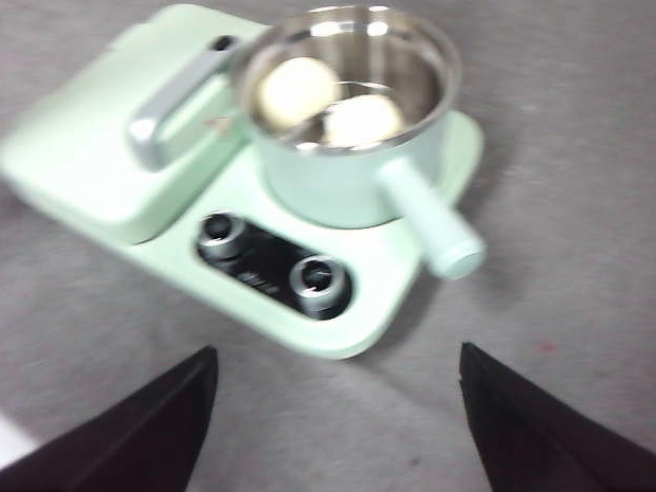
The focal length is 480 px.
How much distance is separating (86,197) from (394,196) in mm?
228

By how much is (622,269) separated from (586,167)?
0.111 meters

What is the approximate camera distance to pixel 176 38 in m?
0.458

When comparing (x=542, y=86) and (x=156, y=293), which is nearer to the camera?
(x=156, y=293)

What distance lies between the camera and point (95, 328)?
39.5 centimetres

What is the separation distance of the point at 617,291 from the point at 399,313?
0.173 meters

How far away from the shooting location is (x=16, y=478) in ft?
0.228

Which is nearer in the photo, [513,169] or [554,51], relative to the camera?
[513,169]

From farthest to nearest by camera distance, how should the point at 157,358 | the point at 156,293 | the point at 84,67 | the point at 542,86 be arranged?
the point at 84,67 → the point at 542,86 → the point at 156,293 → the point at 157,358

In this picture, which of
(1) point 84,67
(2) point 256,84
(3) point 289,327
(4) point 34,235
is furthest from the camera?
(1) point 84,67

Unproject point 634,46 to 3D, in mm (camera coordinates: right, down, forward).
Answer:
(349, -228, 539)

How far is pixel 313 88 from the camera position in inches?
13.91

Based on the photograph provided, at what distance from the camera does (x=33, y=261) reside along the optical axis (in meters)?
0.437

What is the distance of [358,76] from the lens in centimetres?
38.5

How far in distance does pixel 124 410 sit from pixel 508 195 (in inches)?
16.18

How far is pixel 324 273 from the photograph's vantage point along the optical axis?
12.77 inches

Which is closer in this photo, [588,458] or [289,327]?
[588,458]

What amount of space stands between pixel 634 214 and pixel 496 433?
0.399 m

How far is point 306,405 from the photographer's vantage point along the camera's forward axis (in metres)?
0.346

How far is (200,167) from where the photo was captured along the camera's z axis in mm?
386

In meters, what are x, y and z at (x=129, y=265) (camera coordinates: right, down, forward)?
(-0.175, 0.017, 0.427)

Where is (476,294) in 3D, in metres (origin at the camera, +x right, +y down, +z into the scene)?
(0.121, 0.040, 0.385)
